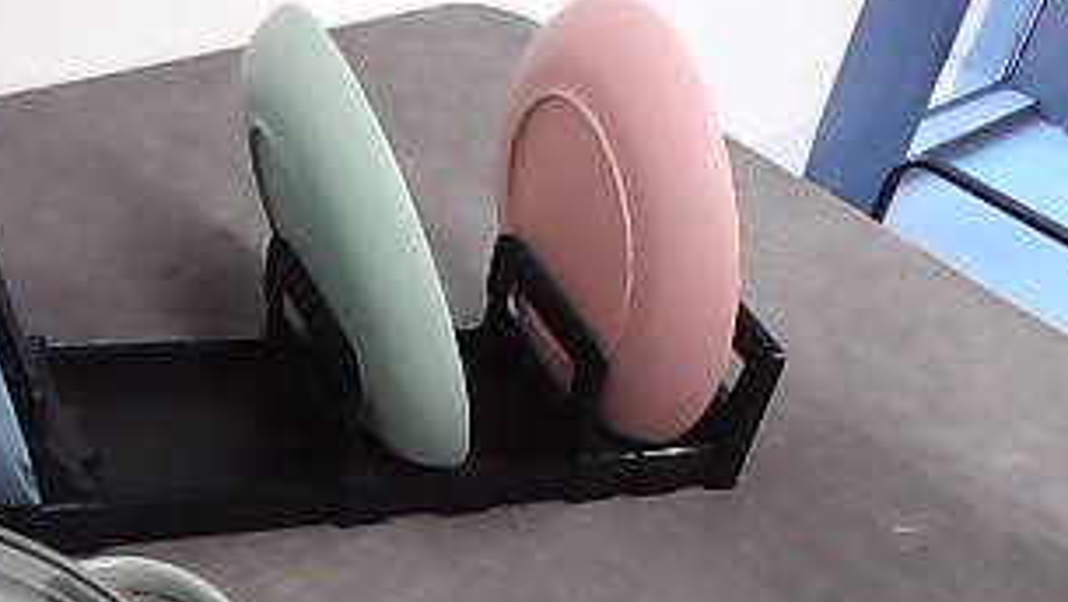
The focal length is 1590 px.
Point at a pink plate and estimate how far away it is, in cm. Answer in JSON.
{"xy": [614, 148], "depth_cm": 65.5}
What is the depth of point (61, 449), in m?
0.641
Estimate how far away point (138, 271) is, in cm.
80.0
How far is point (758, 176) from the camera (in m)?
1.071
